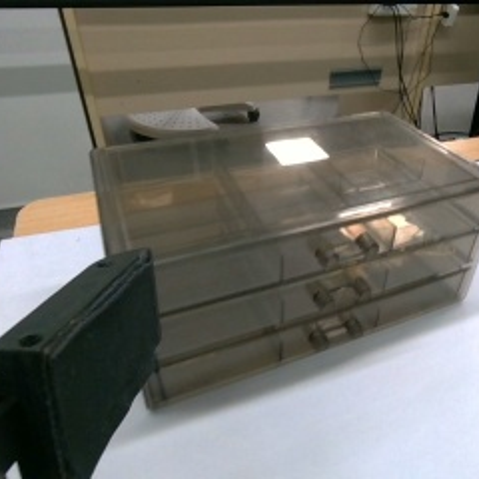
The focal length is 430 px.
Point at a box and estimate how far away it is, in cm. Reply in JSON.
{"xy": [312, 224], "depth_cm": 22.0}
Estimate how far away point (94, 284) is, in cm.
7.5
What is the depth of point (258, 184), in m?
0.25
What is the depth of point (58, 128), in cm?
122.6
